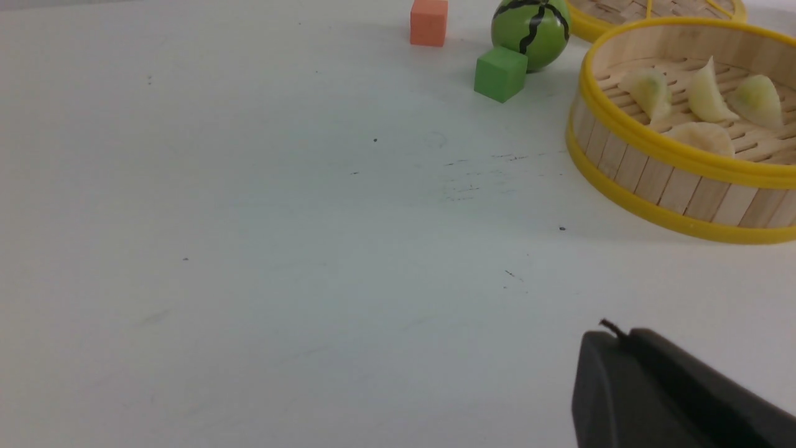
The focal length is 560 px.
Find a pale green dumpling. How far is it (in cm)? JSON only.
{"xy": [642, 83], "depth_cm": 45.8}
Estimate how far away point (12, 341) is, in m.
0.339
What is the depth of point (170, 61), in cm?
58.2
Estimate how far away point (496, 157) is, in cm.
46.8
